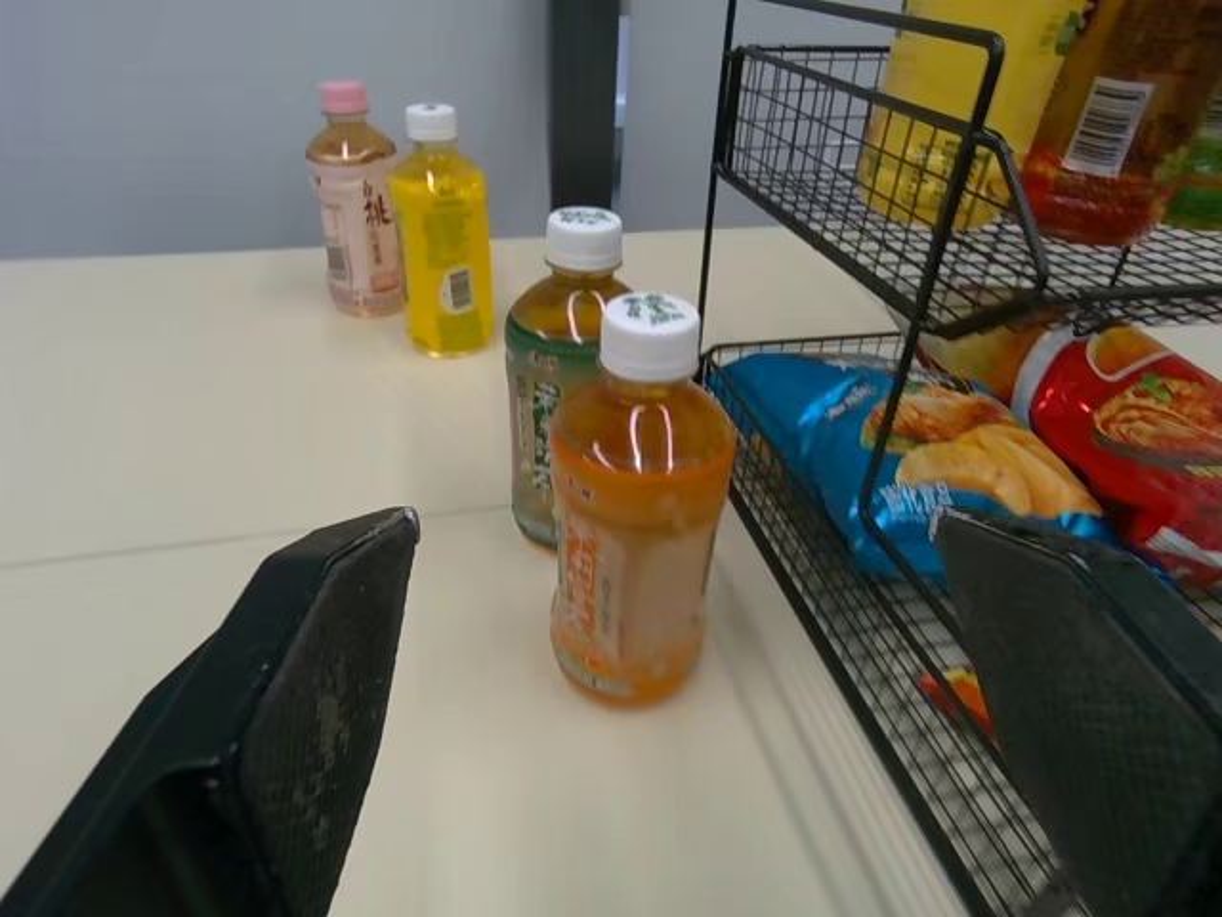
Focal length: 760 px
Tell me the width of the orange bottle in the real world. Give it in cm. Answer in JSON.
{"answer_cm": 5.5}
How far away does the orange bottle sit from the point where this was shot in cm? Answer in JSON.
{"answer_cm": 22.9}
